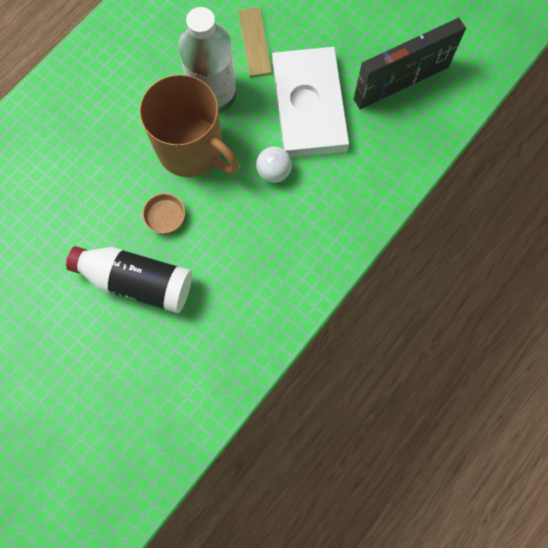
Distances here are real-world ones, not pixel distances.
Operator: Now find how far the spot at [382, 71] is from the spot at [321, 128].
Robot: 0.10 metres
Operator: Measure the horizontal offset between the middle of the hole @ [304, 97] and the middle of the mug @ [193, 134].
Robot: 0.16 metres
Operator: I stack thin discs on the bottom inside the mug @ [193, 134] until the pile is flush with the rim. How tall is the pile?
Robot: 0.09 metres
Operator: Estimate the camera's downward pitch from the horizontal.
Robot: 75°
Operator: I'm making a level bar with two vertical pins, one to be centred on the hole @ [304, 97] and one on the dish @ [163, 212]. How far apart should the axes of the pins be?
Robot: 0.23 metres
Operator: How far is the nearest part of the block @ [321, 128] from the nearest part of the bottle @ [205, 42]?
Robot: 0.05 metres
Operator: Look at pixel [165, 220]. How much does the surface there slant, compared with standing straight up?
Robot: 90°
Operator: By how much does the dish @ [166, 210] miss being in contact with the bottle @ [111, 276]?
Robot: 0.04 metres
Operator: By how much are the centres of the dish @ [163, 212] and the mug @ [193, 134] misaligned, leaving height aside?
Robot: 0.10 metres
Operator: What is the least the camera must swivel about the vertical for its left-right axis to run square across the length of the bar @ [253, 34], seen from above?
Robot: 9°
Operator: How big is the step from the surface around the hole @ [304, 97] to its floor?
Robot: 0.01 metres
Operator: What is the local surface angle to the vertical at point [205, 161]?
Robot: 2°
